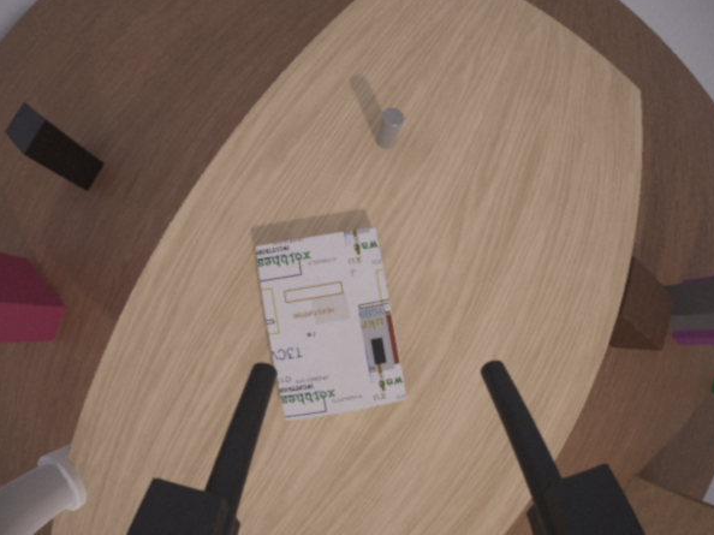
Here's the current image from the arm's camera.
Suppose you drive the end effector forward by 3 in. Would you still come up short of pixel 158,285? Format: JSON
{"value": true}

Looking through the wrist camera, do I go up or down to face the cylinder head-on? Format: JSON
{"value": "up"}

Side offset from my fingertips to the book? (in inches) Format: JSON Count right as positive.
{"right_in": -1.3}

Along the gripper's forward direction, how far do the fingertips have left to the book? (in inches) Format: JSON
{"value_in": 6.7}

